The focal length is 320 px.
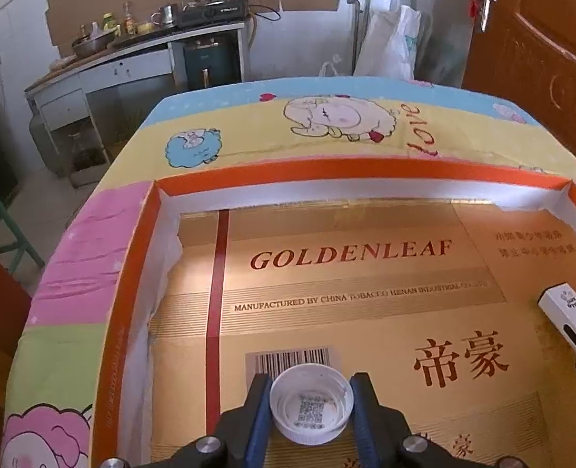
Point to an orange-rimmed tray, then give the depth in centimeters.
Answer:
(127, 311), 12.8 centimeters

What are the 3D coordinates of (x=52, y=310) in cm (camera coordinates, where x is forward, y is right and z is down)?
(15.5, -14.5, 3.7)

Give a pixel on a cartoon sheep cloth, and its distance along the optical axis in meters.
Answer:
(337,117), 0.299 meters

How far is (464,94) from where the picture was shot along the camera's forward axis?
0.395m

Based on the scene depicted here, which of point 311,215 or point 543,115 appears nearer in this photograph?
point 311,215

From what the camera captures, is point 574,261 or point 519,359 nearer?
point 519,359

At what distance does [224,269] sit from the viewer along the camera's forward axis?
165 millimetres

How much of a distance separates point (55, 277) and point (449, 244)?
248mm

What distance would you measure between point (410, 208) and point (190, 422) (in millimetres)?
170

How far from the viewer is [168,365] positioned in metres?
0.127

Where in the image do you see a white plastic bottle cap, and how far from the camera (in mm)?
(309, 404), 109 mm

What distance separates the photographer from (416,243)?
17.2 centimetres

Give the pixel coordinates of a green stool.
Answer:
(11, 228)

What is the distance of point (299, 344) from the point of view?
131 millimetres

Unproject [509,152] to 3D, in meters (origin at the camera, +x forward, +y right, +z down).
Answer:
(0.271, 0.222, -0.097)

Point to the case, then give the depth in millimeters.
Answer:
(574, 314), 109 millimeters

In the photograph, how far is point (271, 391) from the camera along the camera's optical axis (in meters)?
0.105

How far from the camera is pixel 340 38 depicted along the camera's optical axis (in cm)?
167.0

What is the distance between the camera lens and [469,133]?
29.2cm

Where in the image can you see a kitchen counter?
(132, 48)

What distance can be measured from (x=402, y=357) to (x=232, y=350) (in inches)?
2.89

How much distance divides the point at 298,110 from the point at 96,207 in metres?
0.209
